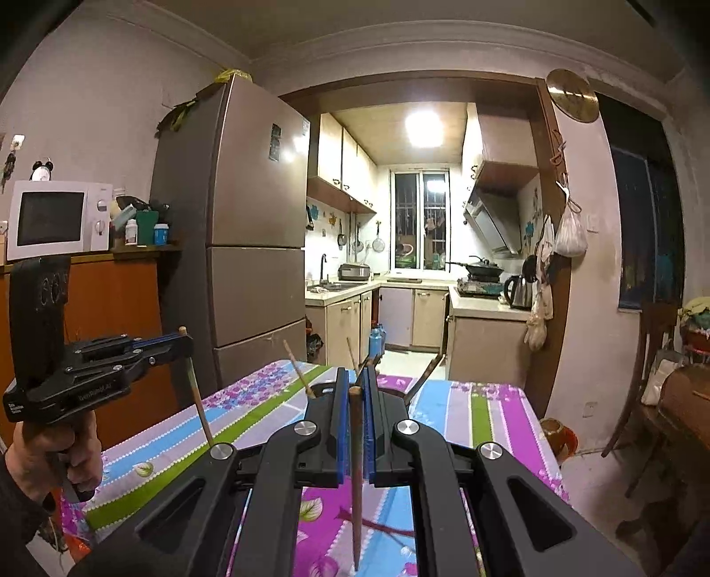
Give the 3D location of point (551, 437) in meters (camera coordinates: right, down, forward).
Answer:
(0.898, 0.615, 0.889)

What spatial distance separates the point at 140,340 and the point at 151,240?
33.96 inches

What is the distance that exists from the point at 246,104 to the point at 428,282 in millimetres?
2727

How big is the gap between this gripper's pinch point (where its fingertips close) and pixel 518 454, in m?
0.46

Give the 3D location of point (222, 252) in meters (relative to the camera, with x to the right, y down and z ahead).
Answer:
(-0.446, -0.171, 0.848)

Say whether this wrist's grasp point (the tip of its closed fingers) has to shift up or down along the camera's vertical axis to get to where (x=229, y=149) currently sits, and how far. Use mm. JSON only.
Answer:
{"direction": "up", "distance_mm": 577}

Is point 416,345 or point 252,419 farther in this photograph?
point 416,345

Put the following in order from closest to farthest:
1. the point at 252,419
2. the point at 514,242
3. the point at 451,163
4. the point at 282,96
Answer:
the point at 252,419 < the point at 282,96 < the point at 514,242 < the point at 451,163

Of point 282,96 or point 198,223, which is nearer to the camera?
point 198,223

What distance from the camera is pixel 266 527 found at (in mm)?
41

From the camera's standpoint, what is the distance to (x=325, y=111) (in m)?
1.52

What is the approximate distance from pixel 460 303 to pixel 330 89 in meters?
1.54

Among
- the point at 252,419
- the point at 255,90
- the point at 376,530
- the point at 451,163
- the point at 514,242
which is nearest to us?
the point at 376,530

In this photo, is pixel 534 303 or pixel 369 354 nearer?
pixel 534 303

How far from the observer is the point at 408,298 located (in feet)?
9.90

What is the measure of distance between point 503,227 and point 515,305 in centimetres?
72.3

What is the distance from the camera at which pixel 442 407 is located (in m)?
0.58

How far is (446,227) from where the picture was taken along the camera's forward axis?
3.32m

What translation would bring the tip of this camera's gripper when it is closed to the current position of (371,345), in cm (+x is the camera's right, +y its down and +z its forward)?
(17.9, 40.7, 264.8)

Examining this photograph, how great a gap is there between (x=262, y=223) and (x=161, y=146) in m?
0.77

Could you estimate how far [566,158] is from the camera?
0.91m

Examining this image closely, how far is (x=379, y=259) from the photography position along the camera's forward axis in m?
3.52

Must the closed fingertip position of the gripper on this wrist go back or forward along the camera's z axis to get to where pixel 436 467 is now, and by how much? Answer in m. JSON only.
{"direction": "back", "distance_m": 0.066}

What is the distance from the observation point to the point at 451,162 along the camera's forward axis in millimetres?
2996

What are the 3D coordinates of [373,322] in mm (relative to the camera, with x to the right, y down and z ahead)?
(218, 228, 3068)

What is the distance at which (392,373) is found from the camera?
2511mm

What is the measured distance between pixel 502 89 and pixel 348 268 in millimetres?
2525
